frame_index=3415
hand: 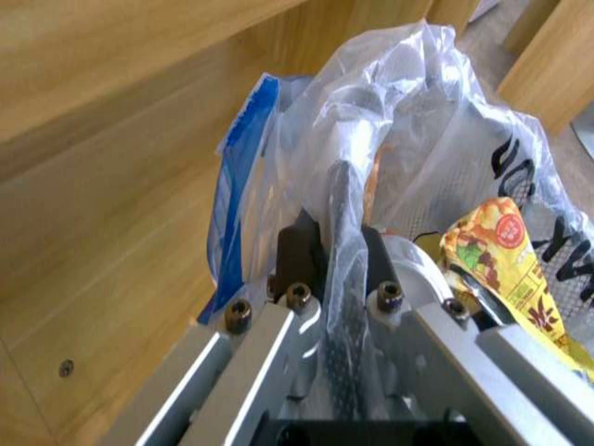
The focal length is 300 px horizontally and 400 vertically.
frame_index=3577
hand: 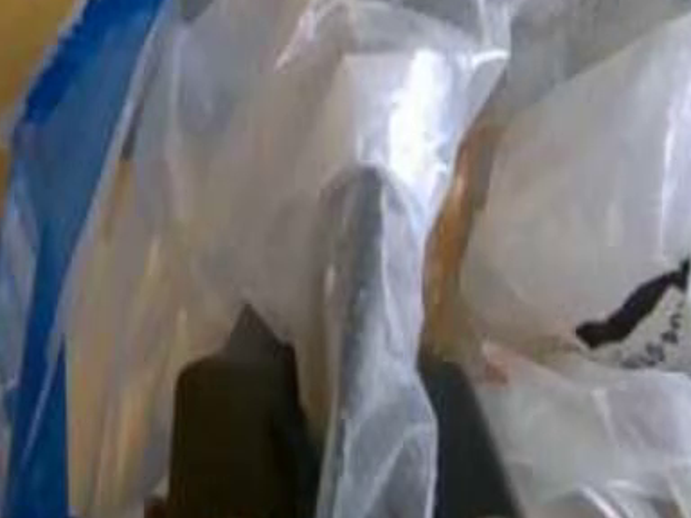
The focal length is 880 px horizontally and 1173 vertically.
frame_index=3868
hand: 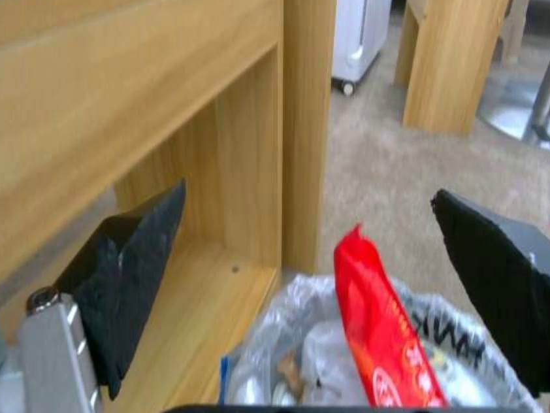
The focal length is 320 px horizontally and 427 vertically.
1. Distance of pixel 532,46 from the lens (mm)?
about 1769 mm
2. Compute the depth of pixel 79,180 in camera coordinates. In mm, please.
about 214 mm
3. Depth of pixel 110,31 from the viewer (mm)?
about 221 mm
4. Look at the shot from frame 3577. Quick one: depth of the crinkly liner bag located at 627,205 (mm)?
about 179 mm
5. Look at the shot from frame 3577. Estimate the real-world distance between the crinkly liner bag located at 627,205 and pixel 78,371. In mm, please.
about 109 mm
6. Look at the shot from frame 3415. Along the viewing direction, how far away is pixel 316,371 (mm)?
about 102 mm
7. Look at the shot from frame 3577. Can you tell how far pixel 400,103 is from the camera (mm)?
about 142 mm
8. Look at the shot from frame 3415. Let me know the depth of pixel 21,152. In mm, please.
about 426 mm
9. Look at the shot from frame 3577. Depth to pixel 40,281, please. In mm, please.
about 170 mm
